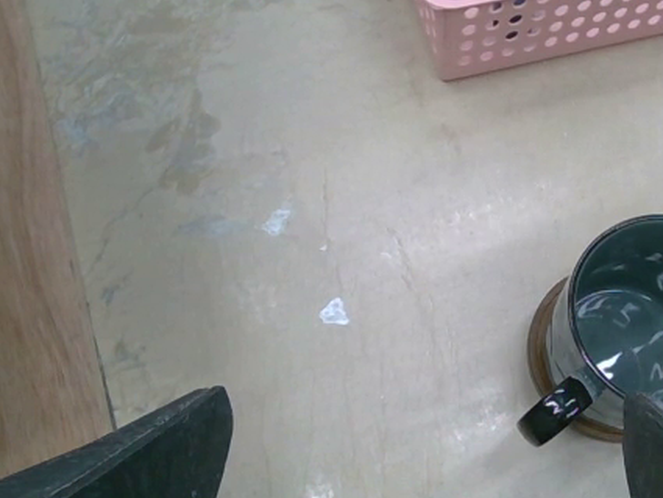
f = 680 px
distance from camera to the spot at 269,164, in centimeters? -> Around 44.7 cm.
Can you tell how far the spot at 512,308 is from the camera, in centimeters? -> Around 39.3 cm.
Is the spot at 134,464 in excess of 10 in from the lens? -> No.
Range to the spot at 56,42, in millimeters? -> Around 498 mm.
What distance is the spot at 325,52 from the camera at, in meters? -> Around 0.473 m.
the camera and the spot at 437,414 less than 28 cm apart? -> No.
